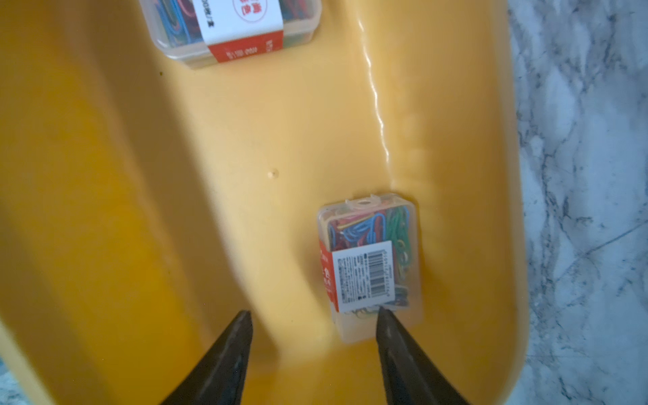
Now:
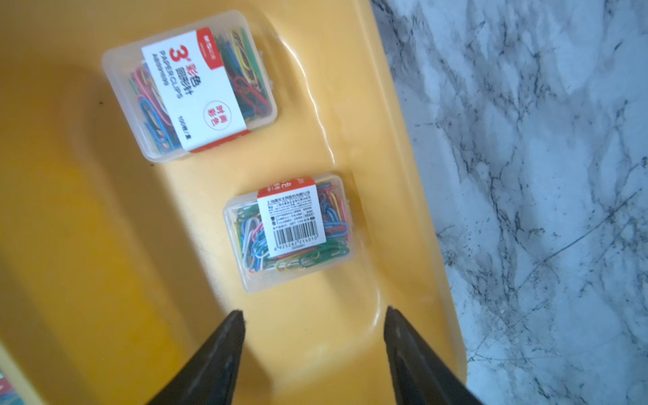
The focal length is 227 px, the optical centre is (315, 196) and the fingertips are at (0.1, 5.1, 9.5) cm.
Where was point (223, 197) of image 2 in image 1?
[247, 138]
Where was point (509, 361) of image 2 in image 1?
[536, 358]
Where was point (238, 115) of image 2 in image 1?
[275, 6]
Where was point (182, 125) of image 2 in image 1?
[204, 7]
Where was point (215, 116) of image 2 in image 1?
[247, 2]
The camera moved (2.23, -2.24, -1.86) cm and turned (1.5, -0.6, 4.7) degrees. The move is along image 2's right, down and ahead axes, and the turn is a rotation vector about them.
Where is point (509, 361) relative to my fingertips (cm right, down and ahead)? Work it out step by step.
Match in image 1: (536, 358)
Lens distortion: small
With the camera's turn undone = (536, 358) rotated by (-1.5, 0.6, -4.7) degrees = (558, 349)
Shift in x = 558 − 509 = 49 px
Pixels from centre = 558 − 315 = 243 px
Depth = (focal length × move right − pixels from centre × move ahead) / shift = (227 × 2.23 − 243 × (-1.86)) / 49 = (506.21 − (-451.98)) / 49 = 958.19 / 49 = 19.6 cm
Right of the camera ≈ 16.8 cm
Down from the camera ≈ 13.3 cm
Offset = (right, down, depth) − fingertips = (16.8, 13.3, 19.6) − (0.1, 5.1, 9.5) = (16.7, 8.2, 10.1) cm
Would the fingertips close on that exact spot? no
